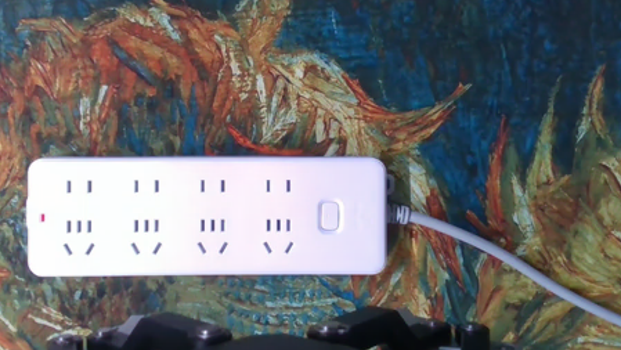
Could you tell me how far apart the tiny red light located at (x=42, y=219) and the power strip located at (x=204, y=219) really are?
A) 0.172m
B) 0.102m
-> B) 0.102m
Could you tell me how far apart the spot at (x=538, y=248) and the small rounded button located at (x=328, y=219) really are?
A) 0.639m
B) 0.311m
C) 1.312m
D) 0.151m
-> D) 0.151m
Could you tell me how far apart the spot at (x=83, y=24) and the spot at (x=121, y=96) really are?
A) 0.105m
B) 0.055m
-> B) 0.055m
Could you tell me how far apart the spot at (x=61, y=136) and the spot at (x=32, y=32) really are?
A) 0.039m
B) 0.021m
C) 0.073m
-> C) 0.073m
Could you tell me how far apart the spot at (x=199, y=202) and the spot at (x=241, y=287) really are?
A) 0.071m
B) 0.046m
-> A) 0.071m
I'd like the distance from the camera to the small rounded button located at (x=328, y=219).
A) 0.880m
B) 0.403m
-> B) 0.403m
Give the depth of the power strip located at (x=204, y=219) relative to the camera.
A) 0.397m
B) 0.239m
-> A) 0.397m
